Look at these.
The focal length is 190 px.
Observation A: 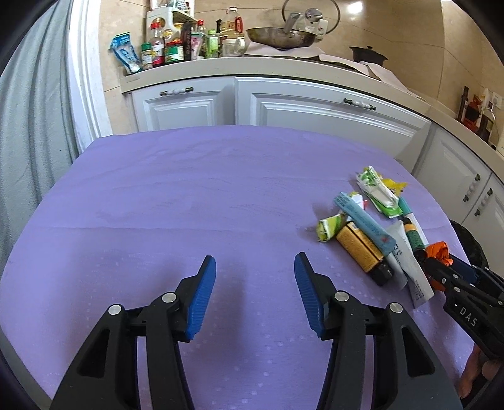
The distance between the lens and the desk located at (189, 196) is 22.7 centimeters.
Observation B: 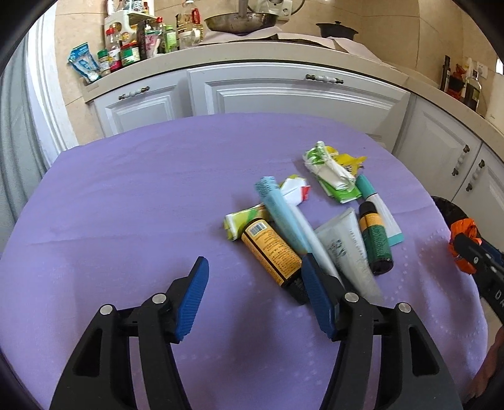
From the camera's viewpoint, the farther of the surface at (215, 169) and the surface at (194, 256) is the surface at (215, 169).
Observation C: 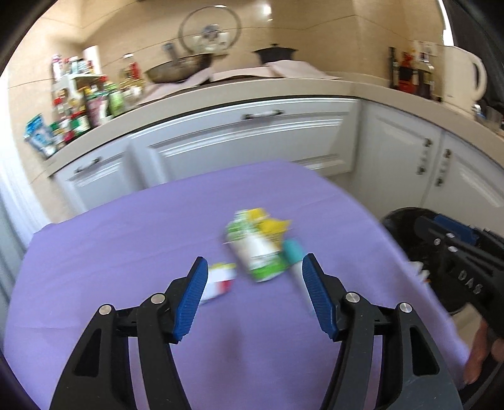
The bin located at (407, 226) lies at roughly 35.1 centimeters from the camera.
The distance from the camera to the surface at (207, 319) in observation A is 12.7 centimeters.
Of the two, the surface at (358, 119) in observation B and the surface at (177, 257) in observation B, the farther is the surface at (358, 119) in observation B.
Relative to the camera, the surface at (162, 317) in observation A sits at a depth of 6.2 centimeters.
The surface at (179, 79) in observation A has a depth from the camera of 48.1 centimeters.
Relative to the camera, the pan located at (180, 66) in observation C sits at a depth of 52.3 centimeters.
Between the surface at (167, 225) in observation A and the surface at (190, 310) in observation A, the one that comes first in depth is the surface at (190, 310) in observation A.
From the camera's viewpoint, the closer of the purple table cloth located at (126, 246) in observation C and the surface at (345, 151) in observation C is the purple table cloth located at (126, 246) in observation C.
